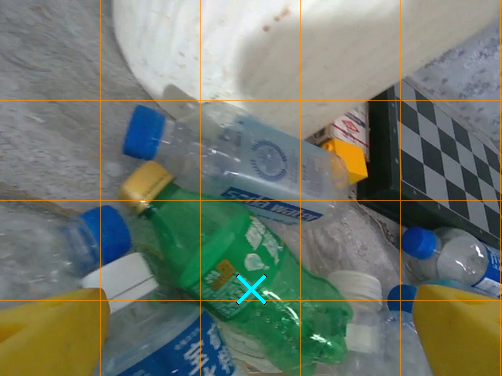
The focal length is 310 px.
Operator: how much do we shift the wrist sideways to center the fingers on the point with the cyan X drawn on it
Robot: 0.4 centimetres to the left
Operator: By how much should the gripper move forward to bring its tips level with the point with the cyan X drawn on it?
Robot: 5.3 centimetres
